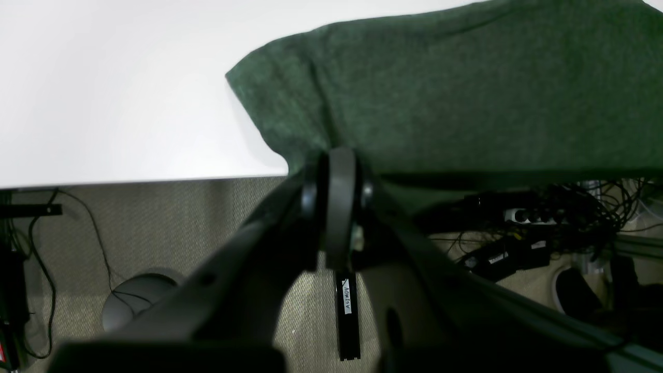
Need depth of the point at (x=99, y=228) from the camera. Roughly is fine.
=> 74 cm
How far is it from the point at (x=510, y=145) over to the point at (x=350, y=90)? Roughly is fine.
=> 9 cm
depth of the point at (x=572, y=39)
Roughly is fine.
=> 15 cm
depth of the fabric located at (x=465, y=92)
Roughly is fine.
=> 15 cm
